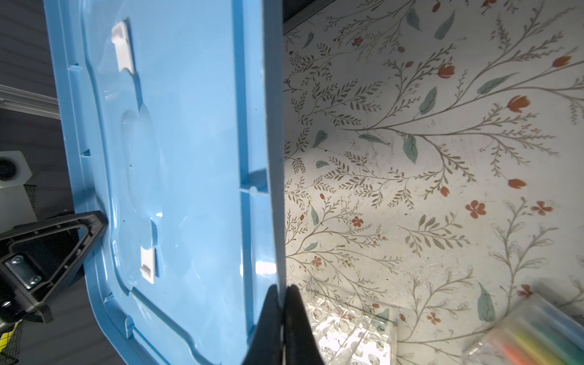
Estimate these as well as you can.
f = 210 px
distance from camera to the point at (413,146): 26.6 centimeters
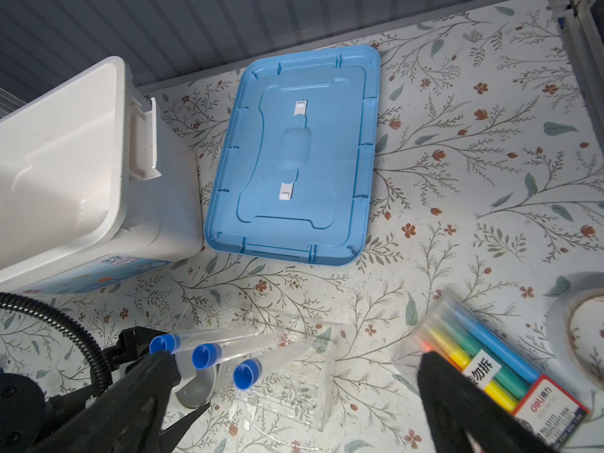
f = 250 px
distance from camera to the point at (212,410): 33.2 centimeters
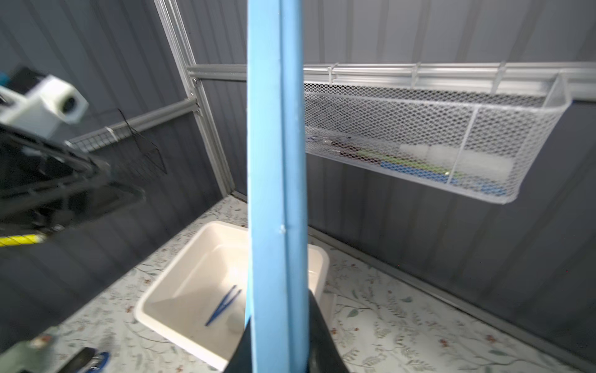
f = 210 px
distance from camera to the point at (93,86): 53.1 centimeters
